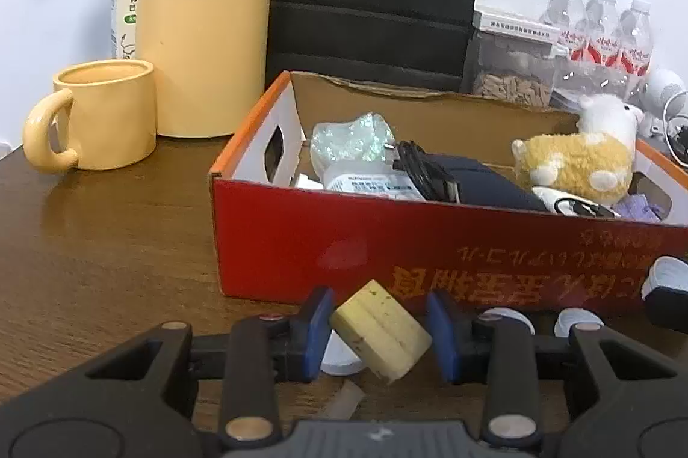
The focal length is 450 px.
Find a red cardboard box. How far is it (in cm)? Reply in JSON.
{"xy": [385, 248], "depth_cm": 20.9}
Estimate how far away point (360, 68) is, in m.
0.53
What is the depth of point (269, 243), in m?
0.21
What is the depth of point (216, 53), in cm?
38.2
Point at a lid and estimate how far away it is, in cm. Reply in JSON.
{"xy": [672, 274], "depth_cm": 18.9}
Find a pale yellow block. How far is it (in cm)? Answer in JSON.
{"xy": [378, 329], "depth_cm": 14.0}
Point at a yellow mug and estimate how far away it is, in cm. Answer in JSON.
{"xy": [96, 116], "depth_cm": 30.5}
